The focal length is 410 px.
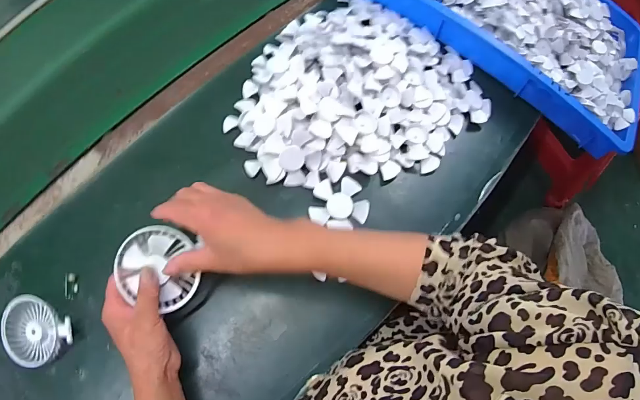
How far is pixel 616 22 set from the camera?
0.576 meters

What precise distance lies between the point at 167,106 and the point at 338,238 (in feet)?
1.085

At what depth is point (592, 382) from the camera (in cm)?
16.7

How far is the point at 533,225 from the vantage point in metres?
1.049

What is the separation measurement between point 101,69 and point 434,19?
1.766ft

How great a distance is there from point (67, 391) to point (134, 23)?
580 mm

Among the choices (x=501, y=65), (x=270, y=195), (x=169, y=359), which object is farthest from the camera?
(x=501, y=65)

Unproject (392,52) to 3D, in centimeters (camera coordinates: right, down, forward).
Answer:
(10.3, -19.9, 52.4)

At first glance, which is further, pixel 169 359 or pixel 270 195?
pixel 270 195

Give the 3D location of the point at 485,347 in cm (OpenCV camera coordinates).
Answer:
(12.4, 11.0, 26.8)

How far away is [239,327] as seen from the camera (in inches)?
17.58

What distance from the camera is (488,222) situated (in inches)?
49.85

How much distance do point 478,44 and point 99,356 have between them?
2.250ft

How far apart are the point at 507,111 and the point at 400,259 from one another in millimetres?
339

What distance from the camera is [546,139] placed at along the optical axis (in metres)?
1.120

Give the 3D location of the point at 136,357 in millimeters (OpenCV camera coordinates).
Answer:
(-171, 156, 341)

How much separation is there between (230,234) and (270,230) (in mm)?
35

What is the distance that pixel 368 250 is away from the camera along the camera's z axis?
37.9 centimetres

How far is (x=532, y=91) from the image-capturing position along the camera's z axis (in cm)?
55.1

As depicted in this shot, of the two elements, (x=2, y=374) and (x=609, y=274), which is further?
(x=609, y=274)

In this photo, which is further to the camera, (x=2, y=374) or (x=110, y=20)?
(x=110, y=20)

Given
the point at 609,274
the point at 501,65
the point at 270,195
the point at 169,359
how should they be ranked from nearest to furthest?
1. the point at 169,359
2. the point at 270,195
3. the point at 501,65
4. the point at 609,274

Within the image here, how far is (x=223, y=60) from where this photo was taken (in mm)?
571
